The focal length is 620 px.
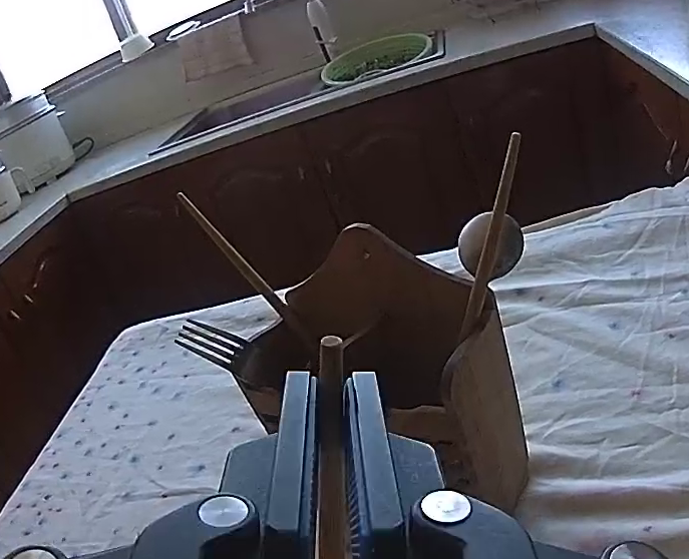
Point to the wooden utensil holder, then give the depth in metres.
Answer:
(401,345), 0.354 metres

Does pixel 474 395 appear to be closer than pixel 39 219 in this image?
Yes

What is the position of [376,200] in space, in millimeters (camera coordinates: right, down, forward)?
(76, -186, 1458)

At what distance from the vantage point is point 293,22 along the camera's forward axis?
176.2 cm

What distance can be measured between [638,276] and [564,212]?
0.942 m

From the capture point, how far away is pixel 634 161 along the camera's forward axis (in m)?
1.171

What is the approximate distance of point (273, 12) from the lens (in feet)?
5.773

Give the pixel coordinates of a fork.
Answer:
[211, 342]

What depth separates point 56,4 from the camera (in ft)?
6.621

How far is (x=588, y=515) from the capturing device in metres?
0.328

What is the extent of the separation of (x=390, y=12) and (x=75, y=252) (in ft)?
3.739

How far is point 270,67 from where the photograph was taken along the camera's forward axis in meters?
1.841

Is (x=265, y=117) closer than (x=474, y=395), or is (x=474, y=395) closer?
(x=474, y=395)

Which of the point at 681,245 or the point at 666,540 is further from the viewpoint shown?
the point at 681,245

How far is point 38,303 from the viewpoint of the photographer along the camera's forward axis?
4.628ft

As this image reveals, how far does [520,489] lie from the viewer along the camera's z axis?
1.184 feet

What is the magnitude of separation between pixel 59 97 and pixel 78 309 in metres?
0.963

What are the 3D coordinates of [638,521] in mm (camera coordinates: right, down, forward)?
(169, 142, 309)

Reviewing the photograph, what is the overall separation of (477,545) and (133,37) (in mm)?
2216
